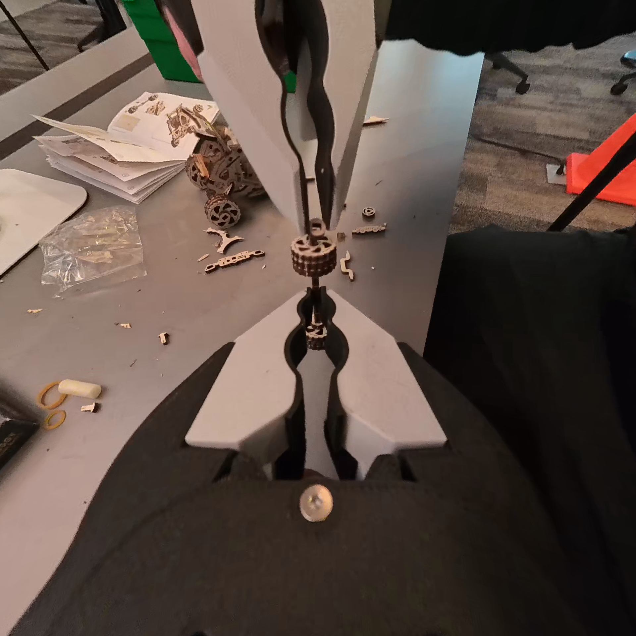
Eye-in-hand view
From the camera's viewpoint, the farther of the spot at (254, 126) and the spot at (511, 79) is the spot at (511, 79).
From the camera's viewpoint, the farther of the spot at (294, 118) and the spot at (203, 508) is the spot at (294, 118).
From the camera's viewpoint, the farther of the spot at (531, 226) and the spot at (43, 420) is the spot at (531, 226).
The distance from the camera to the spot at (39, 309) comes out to 236 mm.
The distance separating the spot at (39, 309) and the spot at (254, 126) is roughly 272 mm.
